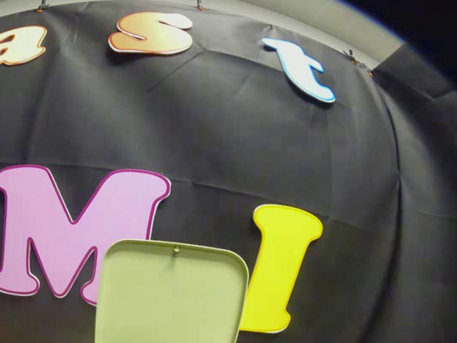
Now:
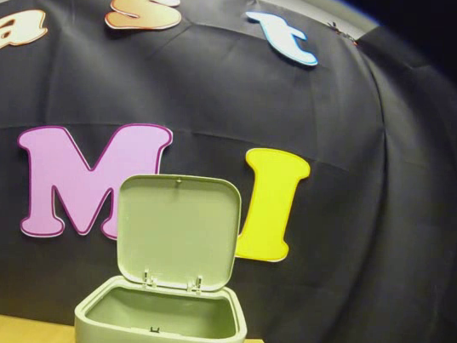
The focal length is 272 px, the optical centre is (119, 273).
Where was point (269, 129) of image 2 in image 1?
[280, 181]
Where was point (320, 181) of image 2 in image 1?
[331, 241]
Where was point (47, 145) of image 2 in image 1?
[26, 189]
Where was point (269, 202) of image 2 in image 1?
[274, 267]
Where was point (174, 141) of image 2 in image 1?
[171, 193]
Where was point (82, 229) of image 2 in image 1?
[59, 291]
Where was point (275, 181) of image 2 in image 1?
[283, 244]
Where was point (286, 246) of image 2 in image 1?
[288, 315]
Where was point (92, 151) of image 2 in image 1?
[76, 200]
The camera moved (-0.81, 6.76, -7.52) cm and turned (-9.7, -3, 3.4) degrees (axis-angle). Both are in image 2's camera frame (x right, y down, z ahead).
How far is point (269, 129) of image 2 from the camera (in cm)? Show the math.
In image 1: (280, 181)
Lens distortion: too large to triangulate
Depth ~ 45.3 cm
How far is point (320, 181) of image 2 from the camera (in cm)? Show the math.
In image 1: (331, 241)
Lens distortion: too large to triangulate
Depth ~ 47.2 cm
